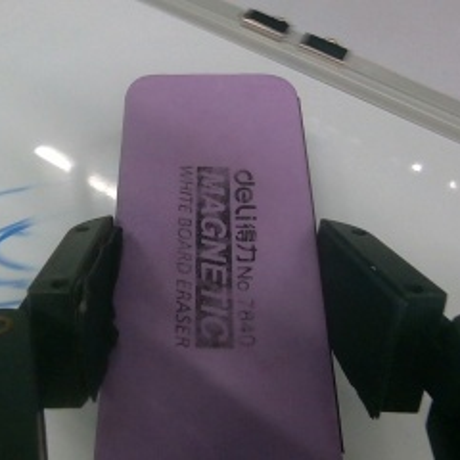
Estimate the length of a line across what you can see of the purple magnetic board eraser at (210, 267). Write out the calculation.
True size ≈ 4.2 cm
Edges: (121, 267), (317, 267)
Size in pixels = 317 − 121 = 196 px
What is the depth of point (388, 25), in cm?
18.2
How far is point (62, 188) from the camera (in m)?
0.139
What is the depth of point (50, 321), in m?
0.068
